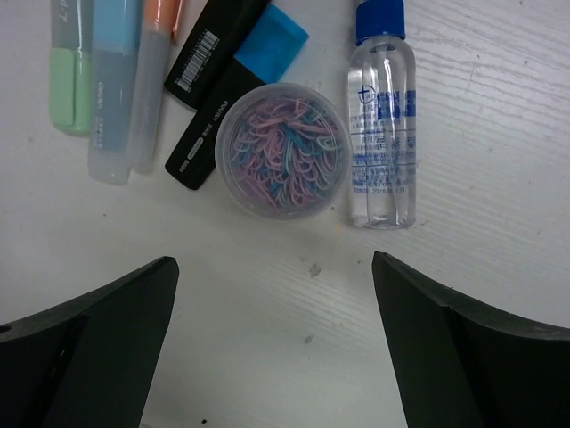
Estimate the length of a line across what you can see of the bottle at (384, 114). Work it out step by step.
True size ~ 3.1 cm
Edge pixels: (349, 114), (415, 114)
Size in the image = 415 - 349 = 66 px
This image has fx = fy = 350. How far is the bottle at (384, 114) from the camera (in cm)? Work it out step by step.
Depth = focal length * true size / size in the image = 350 * 3.1 / 66 = 16.4 cm
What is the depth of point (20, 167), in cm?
22.6
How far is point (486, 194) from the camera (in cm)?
19.0
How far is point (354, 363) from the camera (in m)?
0.222
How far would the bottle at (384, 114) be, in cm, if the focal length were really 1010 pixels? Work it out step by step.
Depth = focal length * true size / size in the image = 1010 * 3.1 / 66 = 47.4 cm
